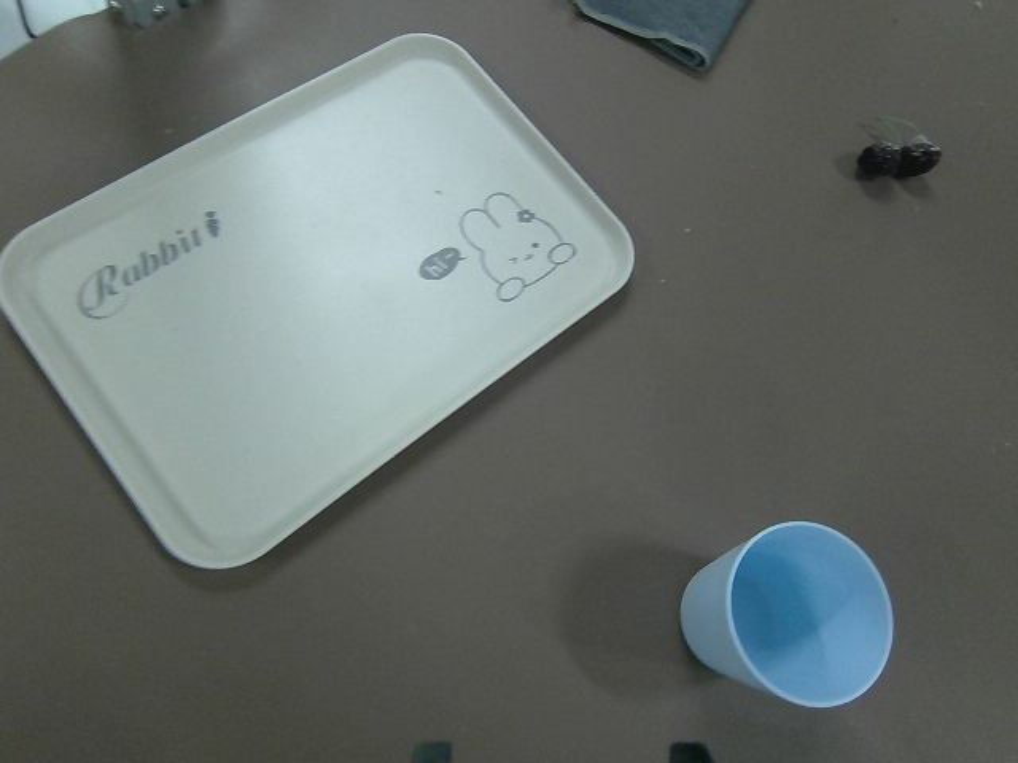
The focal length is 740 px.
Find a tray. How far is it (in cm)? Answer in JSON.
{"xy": [287, 348], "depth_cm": 40.5}
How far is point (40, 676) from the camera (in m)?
0.335
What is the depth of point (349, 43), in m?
0.481
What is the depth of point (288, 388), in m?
0.398
